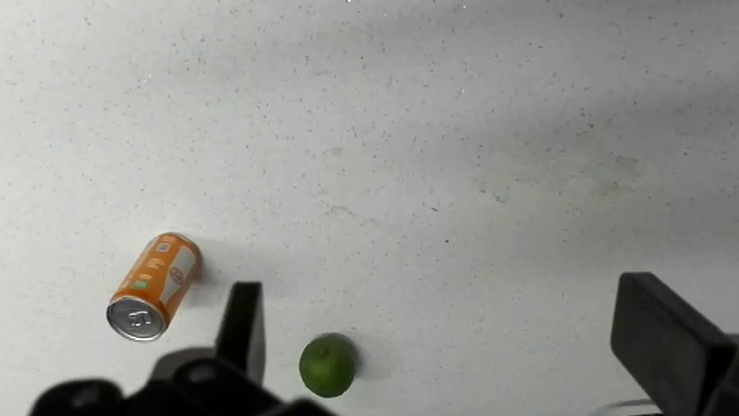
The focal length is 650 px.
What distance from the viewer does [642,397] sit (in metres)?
0.70

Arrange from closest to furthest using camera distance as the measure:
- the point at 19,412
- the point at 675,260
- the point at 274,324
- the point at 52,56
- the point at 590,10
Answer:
the point at 590,10 → the point at 52,56 → the point at 675,260 → the point at 274,324 → the point at 19,412

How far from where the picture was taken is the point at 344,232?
626mm

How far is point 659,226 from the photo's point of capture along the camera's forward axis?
0.60 m

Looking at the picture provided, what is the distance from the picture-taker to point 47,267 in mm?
675

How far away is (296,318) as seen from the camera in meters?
0.68

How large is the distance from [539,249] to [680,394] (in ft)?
1.61

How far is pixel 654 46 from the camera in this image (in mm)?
521

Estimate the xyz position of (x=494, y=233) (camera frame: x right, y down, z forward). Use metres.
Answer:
(0.114, 0.024, 0.614)

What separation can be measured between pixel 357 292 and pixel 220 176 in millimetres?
181

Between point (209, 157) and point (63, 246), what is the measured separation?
0.666 feet

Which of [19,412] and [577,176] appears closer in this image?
[577,176]

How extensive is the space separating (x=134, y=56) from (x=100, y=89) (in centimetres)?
4.8

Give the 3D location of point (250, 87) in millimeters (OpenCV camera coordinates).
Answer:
(-103, -104, 559)

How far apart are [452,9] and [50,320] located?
54.7 cm

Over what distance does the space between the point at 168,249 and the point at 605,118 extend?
0.40 m

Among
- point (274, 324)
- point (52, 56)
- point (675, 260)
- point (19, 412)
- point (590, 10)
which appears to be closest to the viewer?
point (590, 10)

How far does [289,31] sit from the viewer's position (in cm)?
53.3

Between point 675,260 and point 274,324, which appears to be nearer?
point 675,260

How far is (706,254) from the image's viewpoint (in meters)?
0.61

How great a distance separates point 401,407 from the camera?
73.5 centimetres

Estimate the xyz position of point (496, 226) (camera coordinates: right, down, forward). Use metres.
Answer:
(0.116, 0.018, 0.610)

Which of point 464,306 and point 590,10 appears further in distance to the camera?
point 464,306
